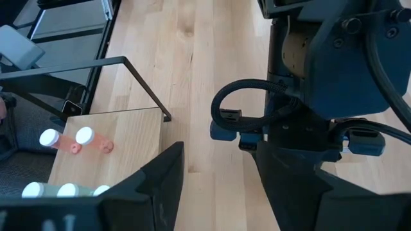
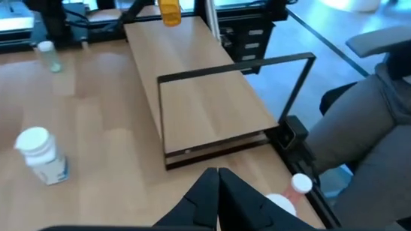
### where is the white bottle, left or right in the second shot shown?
left

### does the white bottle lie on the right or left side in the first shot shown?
left

